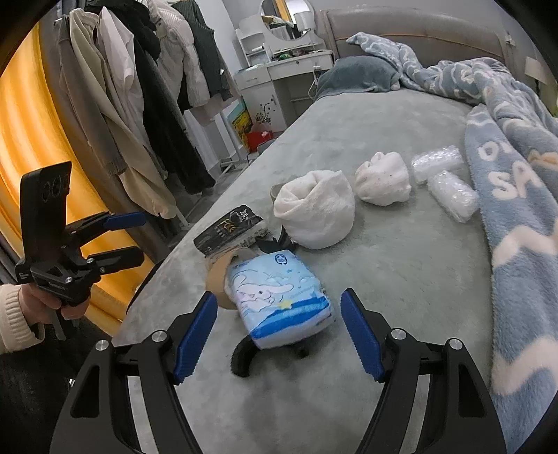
- distance from camera to the point at x=220, y=89?
- Around 922 mm.
- camera to the point at x=232, y=94 distance pls
- Around 969 mm.
- Work out which of the point at x=358, y=90 and the point at x=328, y=278 is closer to the camera.
- The point at x=328, y=278.
- What's the depth of the point at x=189, y=66 in this frame?
- Around 741 mm.
- Find the depth of the point at x=265, y=52.
- Around 1300 mm.
